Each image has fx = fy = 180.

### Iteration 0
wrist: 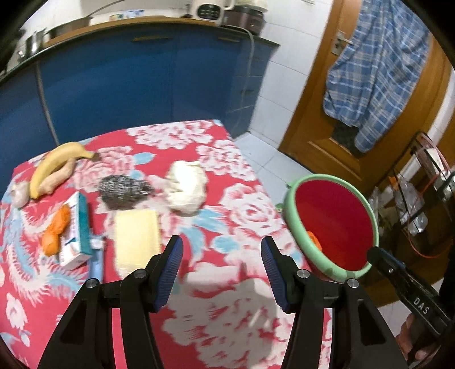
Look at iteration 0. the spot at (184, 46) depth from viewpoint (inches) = 18.1

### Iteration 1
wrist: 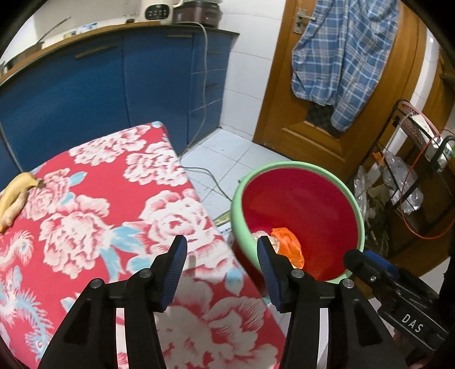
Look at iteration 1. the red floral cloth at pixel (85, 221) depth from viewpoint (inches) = 6.9
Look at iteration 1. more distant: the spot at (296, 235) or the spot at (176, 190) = spot at (296, 235)
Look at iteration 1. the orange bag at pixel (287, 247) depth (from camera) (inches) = 16.6
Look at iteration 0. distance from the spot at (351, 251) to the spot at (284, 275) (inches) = 15.9
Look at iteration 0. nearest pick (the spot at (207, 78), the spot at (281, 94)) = spot at (207, 78)
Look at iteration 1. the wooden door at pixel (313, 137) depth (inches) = 39.6
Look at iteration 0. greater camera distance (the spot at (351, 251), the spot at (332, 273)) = spot at (351, 251)
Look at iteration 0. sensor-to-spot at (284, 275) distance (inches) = 3.0
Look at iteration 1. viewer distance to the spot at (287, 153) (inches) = 46.8
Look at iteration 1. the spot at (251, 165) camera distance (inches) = 44.2
